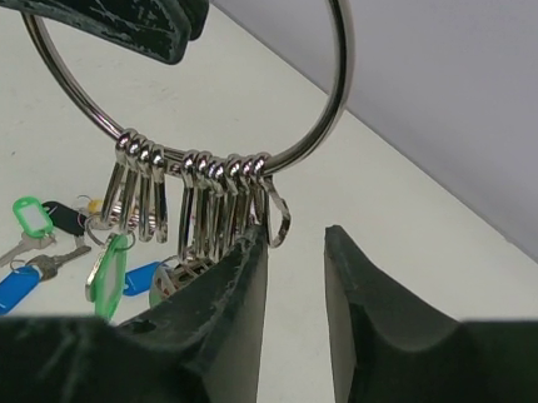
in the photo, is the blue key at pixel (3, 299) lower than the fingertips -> Yes
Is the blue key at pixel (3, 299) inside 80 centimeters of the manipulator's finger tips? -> Yes
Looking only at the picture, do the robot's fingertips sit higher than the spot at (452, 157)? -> No
